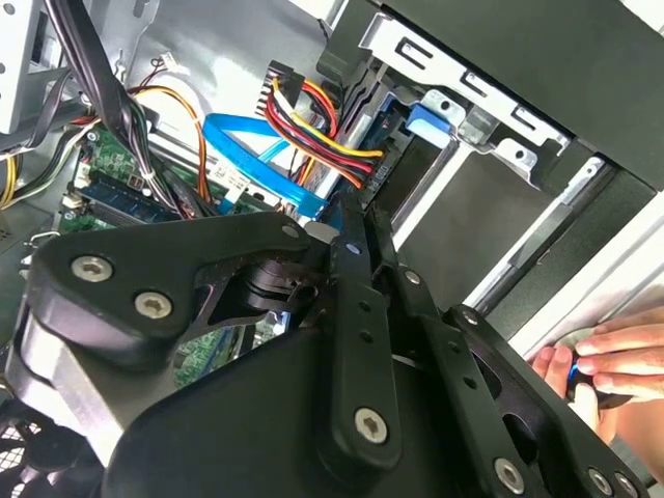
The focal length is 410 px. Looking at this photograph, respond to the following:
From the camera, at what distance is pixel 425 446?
0.236ft

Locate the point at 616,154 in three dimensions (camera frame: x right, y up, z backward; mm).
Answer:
(100, 33, -142)

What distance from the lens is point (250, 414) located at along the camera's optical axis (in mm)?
63

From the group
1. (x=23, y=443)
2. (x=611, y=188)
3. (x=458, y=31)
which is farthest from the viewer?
(x=23, y=443)

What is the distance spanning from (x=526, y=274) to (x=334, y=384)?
127 millimetres

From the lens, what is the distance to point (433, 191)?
6.64 inches

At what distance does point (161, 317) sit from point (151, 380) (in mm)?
10

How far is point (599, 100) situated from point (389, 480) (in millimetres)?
136

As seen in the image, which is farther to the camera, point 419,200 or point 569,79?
point 419,200

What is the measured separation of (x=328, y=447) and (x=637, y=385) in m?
0.403

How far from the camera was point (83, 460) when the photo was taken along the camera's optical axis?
1.066 feet

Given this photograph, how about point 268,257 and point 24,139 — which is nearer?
point 268,257

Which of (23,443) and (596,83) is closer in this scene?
(596,83)

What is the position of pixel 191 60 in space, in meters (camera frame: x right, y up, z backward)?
(-0.097, 0.130, -0.285)

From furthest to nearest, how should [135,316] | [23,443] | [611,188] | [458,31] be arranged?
[23,443] > [611,188] > [458,31] > [135,316]

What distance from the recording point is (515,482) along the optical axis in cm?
6.4

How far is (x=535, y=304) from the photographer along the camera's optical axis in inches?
6.77

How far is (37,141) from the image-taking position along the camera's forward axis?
223 millimetres

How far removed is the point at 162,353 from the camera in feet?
0.221

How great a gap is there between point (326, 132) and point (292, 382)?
17.0 cm

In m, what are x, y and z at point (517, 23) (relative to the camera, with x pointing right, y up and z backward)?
(0.057, 0.068, -0.124)

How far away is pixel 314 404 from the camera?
0.228 feet

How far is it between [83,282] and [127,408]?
0.069 feet
